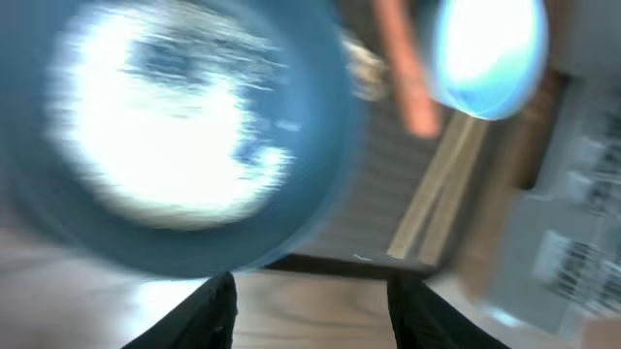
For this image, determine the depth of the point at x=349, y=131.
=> 8.7 in
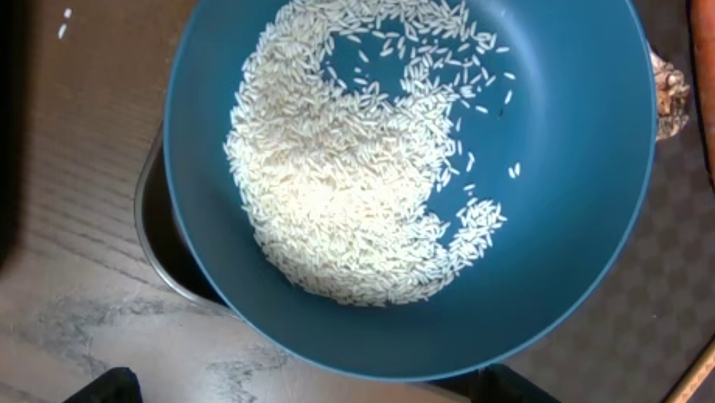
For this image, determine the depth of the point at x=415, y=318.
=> 9.8 in
